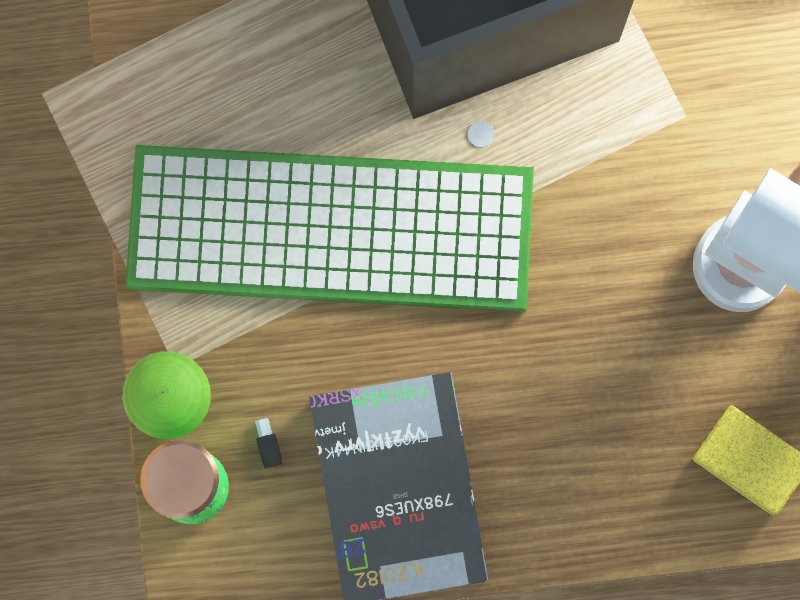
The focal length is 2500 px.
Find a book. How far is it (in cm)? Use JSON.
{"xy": [398, 488], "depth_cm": 218.4}
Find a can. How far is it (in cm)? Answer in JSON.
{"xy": [184, 482], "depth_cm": 209.8}
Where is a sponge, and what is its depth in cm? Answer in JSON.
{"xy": [750, 460], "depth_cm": 218.6}
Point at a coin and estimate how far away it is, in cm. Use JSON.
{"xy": [480, 134], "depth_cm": 225.7}
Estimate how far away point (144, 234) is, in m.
2.231
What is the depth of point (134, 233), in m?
2.235
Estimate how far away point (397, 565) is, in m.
2.176
